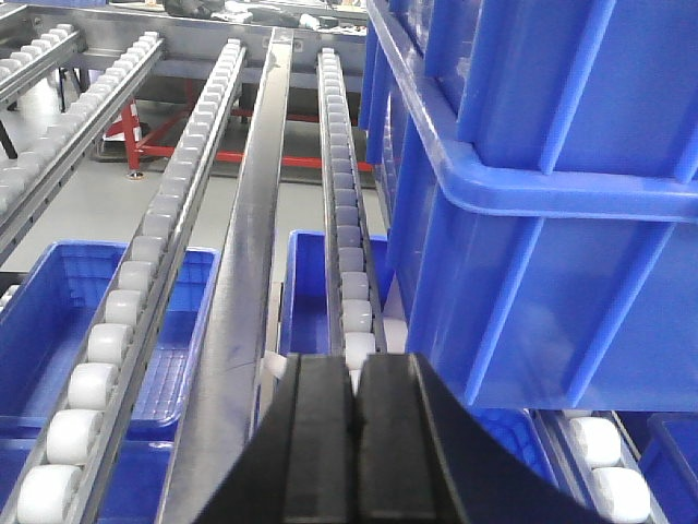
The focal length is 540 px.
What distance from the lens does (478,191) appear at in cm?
23.5

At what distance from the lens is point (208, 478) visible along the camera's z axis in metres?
0.265

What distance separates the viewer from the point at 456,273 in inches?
11.01

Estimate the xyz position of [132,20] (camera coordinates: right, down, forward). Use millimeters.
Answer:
(-409, -424, 1036)

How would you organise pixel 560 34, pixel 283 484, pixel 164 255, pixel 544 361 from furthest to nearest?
1. pixel 164 255
2. pixel 544 361
3. pixel 560 34
4. pixel 283 484

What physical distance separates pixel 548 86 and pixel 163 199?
0.396m

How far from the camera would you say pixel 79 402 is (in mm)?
322

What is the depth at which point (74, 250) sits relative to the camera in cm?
126.5

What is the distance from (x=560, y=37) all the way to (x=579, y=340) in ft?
0.551

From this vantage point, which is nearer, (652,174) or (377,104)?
(652,174)

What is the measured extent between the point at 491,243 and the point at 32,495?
268 mm

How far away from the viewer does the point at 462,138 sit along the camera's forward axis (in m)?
0.270

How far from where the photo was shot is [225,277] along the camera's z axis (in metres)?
0.404

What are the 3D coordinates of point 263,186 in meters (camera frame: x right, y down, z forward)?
(-0.085, -0.058, 0.543)

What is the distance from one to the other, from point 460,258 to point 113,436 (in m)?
0.226

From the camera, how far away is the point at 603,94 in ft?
0.771

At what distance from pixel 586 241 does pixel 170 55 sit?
3.408 feet

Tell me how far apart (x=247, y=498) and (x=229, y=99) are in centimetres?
77.4

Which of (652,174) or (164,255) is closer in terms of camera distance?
(652,174)

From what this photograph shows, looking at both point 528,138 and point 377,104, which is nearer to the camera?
point 528,138

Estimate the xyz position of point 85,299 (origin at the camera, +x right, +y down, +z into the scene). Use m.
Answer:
(-0.623, 0.134, 1.292)

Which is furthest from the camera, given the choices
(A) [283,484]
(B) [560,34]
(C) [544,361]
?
(C) [544,361]

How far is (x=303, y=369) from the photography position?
0.105m
